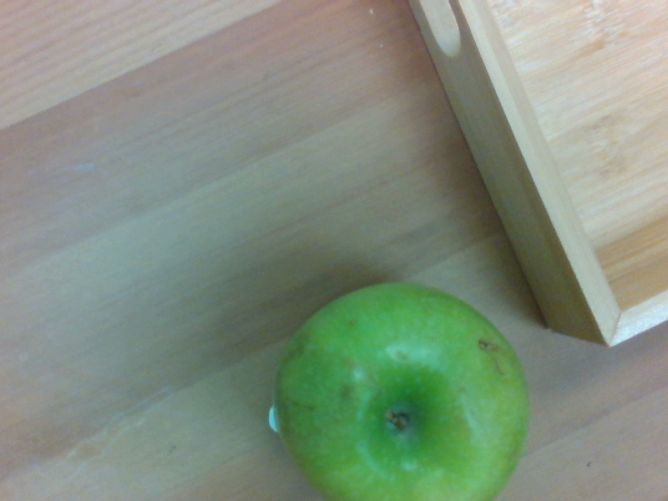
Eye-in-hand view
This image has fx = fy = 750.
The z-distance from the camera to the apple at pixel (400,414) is 0.193 meters.
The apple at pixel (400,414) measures 0.067 meters across.
